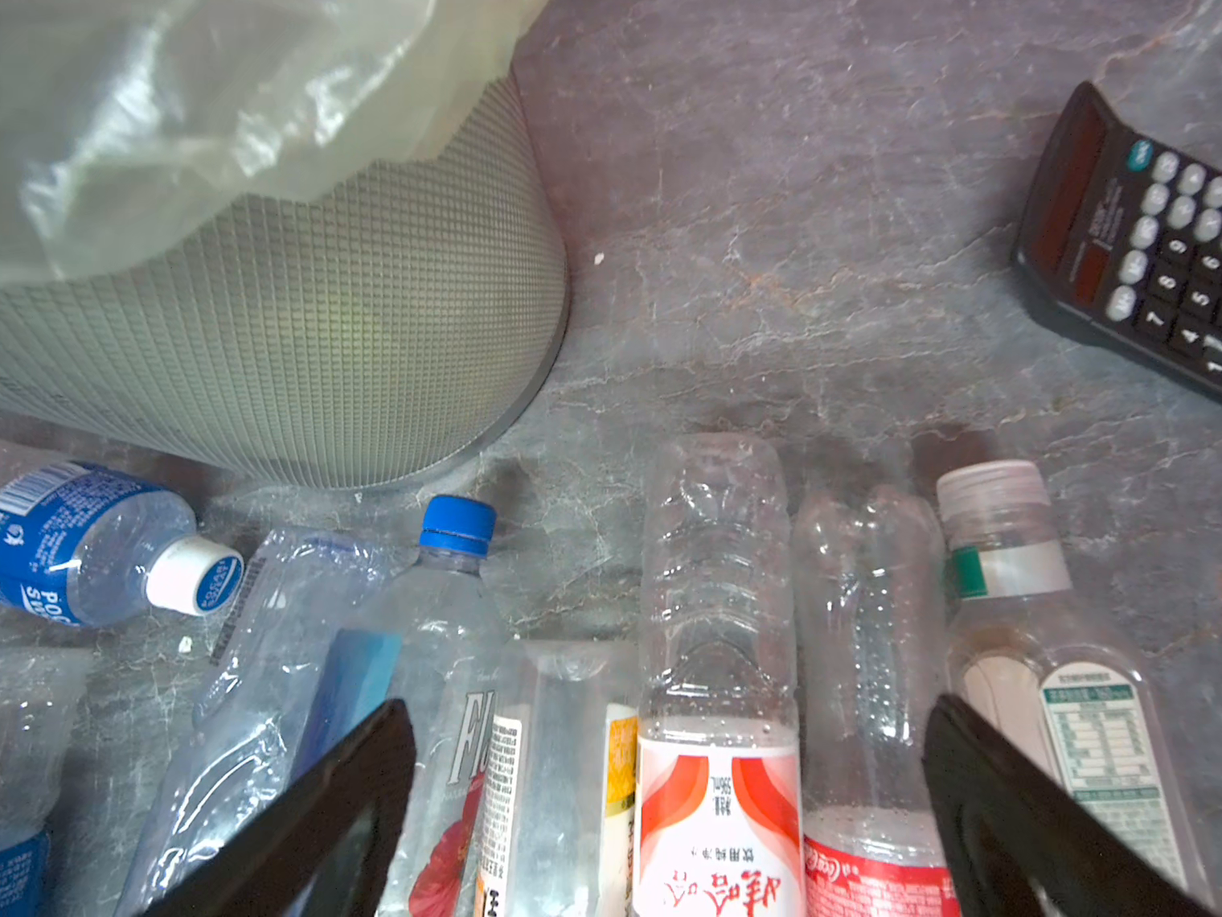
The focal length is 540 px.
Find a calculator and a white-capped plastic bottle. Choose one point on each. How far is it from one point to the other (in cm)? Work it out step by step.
Calculator: at (1162, 258), depth ≈ 27.2 cm
White-capped plastic bottle: at (716, 811), depth ≈ 17.9 cm
Difference in the image plane ≈ 30.6 cm
Depth difference = 27.2 − 17.9 = 9.3 cm
Total distance = √(difference in the image plane² + depth difference²) = √(30.6² + 9.3²) = 32.0 cm
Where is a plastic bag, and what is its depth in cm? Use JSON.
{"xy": [127, 87], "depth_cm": 7.4}
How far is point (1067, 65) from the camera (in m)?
0.34
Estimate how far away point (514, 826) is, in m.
0.19
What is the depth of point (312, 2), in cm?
8.0
